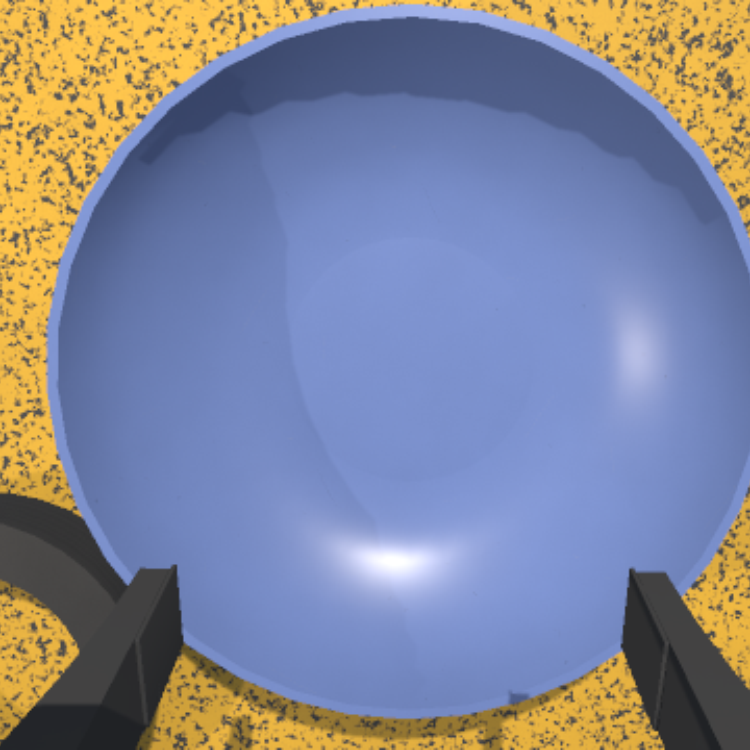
The bowl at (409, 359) is located 0.14 m from the end effector's fingertips.
Pixel (173, 44) is located 0.20 m from the end effector's fingertips.
Pixel (344, 563) is located 0.14 m from the end effector's fingertips.
